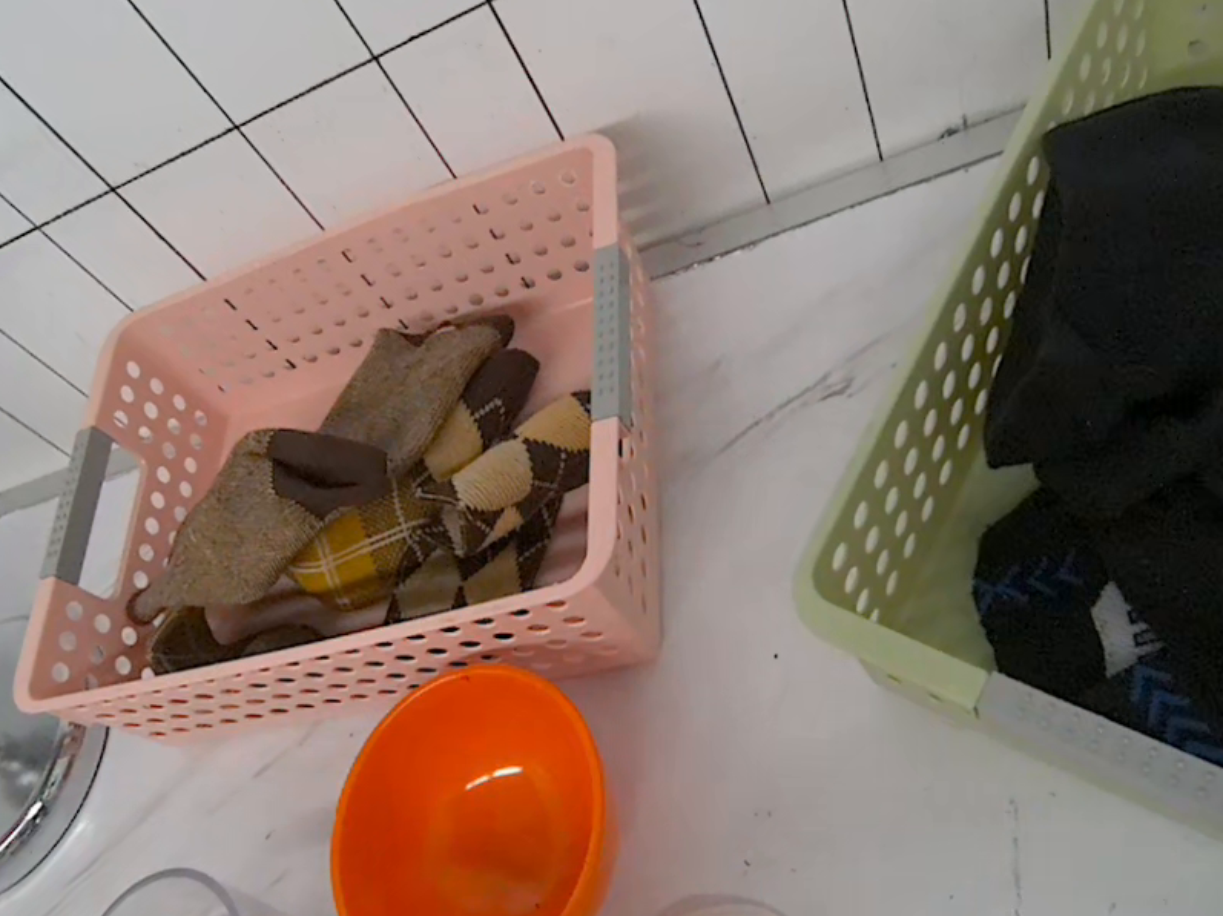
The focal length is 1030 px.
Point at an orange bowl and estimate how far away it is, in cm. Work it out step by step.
Location: (471, 820)
Opposite edges: (330, 852), (608, 814)
Span in the image = √((608 - 330)² + (852 - 814)²) = 281 px
Actual span ≈ 10.6 cm
Depth = focal length · actual span / span in the image = 1030 · 10.6 / 281 = 38.9 cm
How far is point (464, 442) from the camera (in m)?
0.45
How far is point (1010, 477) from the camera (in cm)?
38.6
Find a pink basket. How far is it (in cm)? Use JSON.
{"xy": [237, 359], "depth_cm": 56.8}
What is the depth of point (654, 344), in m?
0.48
